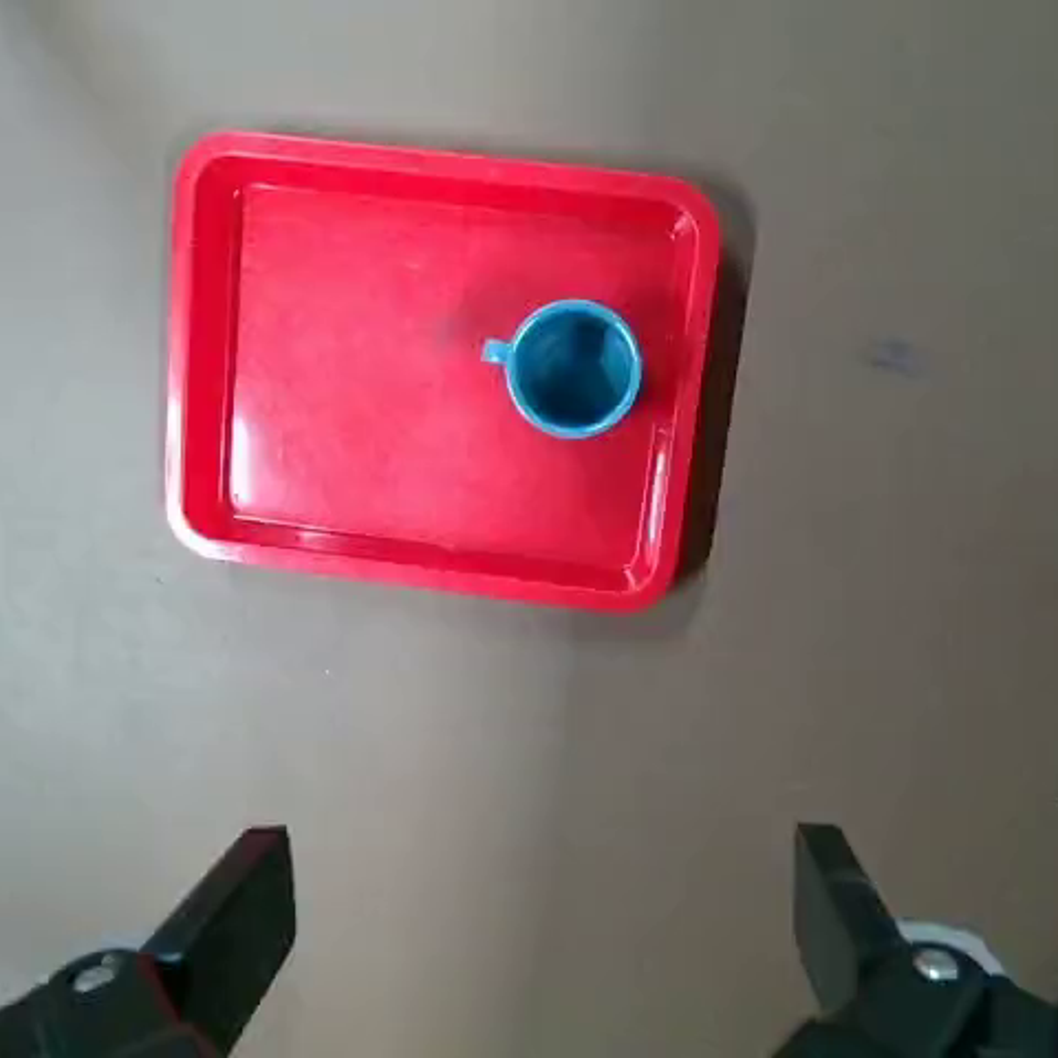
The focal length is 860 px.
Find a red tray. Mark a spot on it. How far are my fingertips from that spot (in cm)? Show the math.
Where the fingertips would meet: at (551, 831), depth ≈ 15.6 cm
Red tray: at (347, 439), depth ≈ 56.5 cm
Ahead = object depth - fingertip depth = 56.5 - 15.6 = 40.9 cm
Right of the fingertips ≈ -15.8 cm
Down from the fingertips ≈ -11.6 cm
Distance = sqrt(ahead^2 + right^2 + down^2) = sqrt(40.9^2 + (-15.8)^2 + (-11.6)^2) = 45.4 cm
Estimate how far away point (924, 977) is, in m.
0.093
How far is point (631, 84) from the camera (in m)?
0.517
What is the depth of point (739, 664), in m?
0.574
